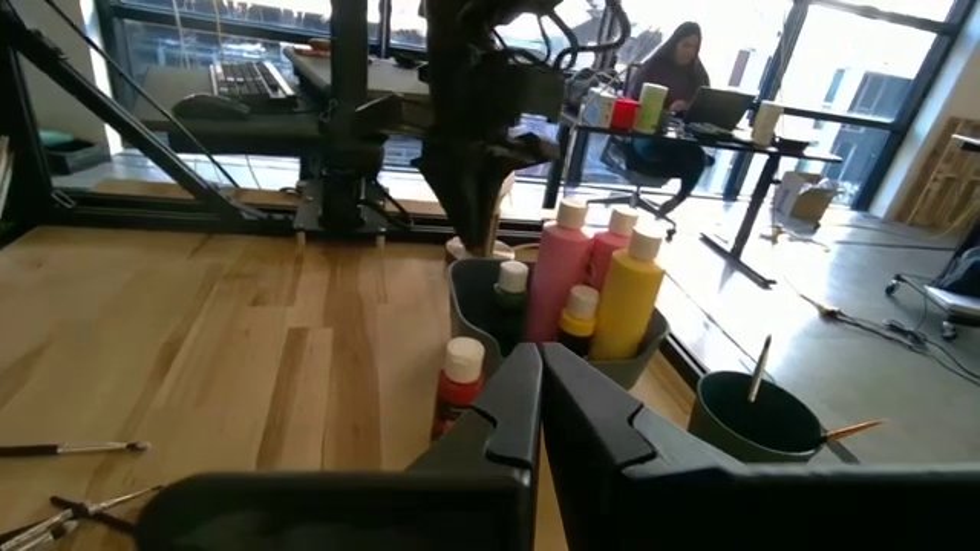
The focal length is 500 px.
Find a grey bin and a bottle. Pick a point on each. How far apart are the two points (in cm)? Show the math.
Grey bin: at (470, 270), depth ≈ 52.8 cm
Bottle: at (634, 277), depth ≈ 43.4 cm
Offset in the image plane ≈ 14.9 cm
Depth offset = 52.8 − 43.4 = 9.4 cm
Total distance = √(offset in the image plane² + depth offset²) = √(14.9² + 9.4²) = 17.6 cm
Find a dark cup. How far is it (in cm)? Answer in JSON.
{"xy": [767, 430], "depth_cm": 35.8}
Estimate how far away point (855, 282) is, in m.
3.190
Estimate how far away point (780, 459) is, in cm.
30.4
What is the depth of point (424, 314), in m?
0.569
